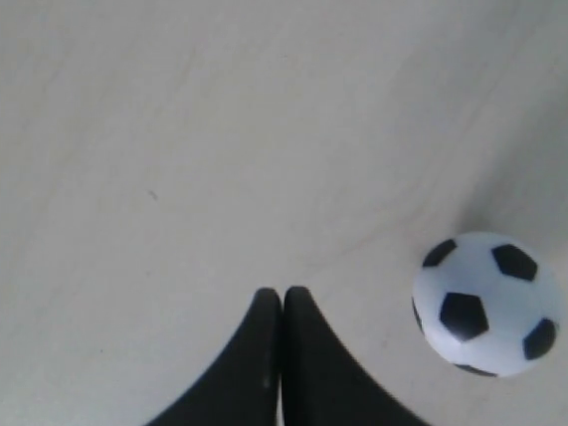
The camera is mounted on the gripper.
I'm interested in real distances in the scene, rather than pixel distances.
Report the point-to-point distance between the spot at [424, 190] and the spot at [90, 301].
That's roughly 10.9 cm.

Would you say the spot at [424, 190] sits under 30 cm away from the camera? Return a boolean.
True

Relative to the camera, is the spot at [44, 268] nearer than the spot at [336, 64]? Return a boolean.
False

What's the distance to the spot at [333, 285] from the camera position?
Looks like 15.0 cm.

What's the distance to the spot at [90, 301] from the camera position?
Estimated at 15.9 cm.

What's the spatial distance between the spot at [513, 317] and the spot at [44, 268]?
About 13.5 cm apart.

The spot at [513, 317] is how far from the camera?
11.2 cm.

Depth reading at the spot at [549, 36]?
Looks like 12.8 cm.

